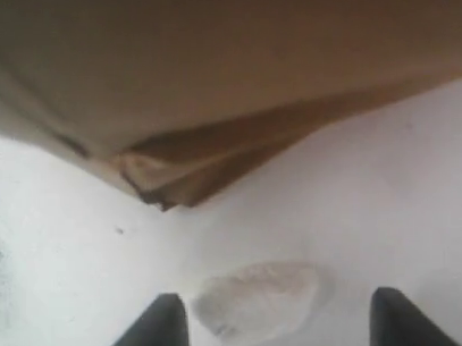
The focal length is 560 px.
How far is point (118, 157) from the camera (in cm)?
7.7
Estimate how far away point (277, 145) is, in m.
0.134
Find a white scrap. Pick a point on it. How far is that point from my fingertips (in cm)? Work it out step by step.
Where the fingertips would meet: at (265, 334), depth ≈ 12.0 cm
White scrap: at (253, 303), depth ≈ 13.8 cm
Forward = object depth - fingertip depth = 13.8 - 12.0 = 1.8 cm
Right of the fingertips ≈ -0.3 cm
Down from the fingertips ≈ -0.3 cm
Total distance = √(forward² + right² + down²) = √(1.8² + (-0.3)² + (-0.3)²) = 1.8 cm
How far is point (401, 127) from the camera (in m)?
0.136
